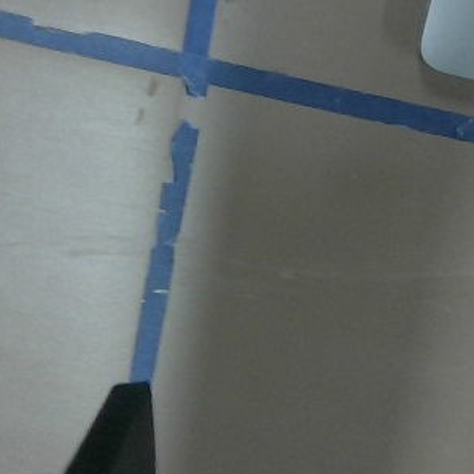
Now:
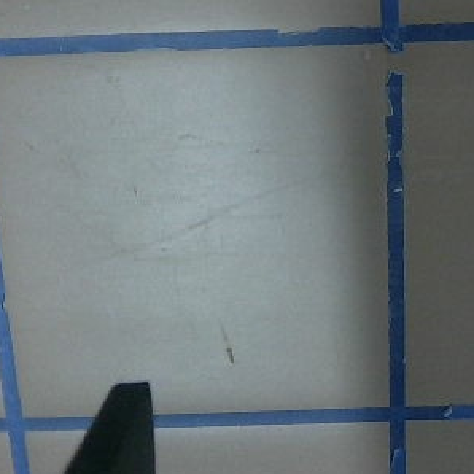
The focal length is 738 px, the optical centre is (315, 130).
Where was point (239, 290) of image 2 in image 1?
out of view
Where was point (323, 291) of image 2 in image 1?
[25, 405]
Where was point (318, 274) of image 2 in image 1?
[23, 379]
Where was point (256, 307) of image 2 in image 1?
out of view
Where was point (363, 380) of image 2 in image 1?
out of view
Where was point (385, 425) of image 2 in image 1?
out of view
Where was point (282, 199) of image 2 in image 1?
out of view
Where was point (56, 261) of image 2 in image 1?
out of view
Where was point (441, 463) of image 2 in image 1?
out of view
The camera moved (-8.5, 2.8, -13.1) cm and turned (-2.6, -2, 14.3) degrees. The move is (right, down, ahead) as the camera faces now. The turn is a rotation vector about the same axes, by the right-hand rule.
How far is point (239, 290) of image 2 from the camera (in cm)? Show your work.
In image 1: out of view, so can't triangulate
Estimated depth ≈ 44.9 cm
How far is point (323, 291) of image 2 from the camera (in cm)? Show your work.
In image 1: (25, 405)
Lens distortion: small
Corrected for the turn = (25, 405) rotated by (2.6, 2, -14.3) degrees = (129, 423)
Disparity in x = 129 - 323 = -194 px
Pixels from centre = 129 - 315 = -186 px
Depth = (focal length · move right - pixels from centre · move ahead) / disparity = (738 · (-8.5) - (-186) · (-13.1)) / (-194) = (-6273 - 2436.6) / (-194) = -8709.6 / (-194) = 44.9 cm
